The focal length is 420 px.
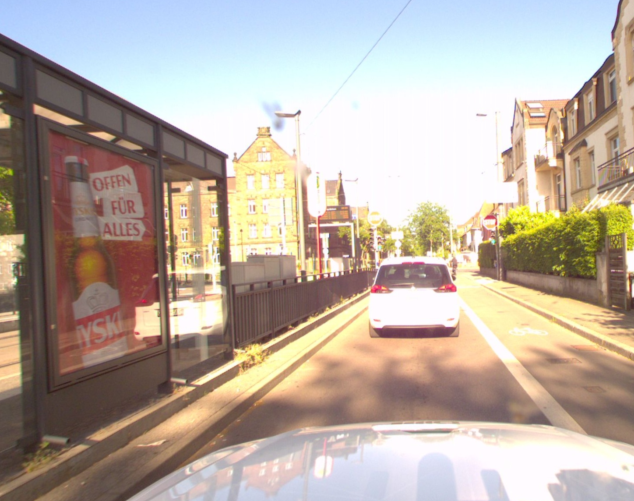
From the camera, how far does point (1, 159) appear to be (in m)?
5.34

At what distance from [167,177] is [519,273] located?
61.5 ft

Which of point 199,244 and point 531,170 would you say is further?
point 531,170

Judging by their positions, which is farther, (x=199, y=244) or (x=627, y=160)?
(x=627, y=160)

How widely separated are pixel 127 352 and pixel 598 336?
7144mm

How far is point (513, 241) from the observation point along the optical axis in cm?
1921

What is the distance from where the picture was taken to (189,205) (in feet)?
20.5

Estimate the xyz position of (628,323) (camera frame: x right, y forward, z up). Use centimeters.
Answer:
(613, 724, -144)

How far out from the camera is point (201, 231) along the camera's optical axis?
6.21 meters

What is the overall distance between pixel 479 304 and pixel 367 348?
7.33m

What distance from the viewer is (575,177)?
23.3m

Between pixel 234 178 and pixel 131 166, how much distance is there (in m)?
71.6

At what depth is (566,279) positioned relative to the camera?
12645mm

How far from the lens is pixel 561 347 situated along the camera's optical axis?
6564 mm

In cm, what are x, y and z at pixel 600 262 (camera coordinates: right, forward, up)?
(736, 973, -30)

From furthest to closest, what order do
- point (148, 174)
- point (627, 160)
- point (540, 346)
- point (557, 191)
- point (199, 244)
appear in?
point (557, 191) → point (627, 160) → point (540, 346) → point (199, 244) → point (148, 174)

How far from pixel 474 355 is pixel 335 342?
280 centimetres

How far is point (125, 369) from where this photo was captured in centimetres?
406

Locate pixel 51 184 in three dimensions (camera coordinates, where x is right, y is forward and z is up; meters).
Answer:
(-1.76, 3.47, 0.44)

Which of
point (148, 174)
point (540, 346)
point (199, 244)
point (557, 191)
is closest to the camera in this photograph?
point (148, 174)

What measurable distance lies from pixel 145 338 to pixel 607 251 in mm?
10382

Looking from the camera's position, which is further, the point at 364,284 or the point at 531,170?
the point at 531,170

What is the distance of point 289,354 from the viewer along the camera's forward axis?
21.9ft
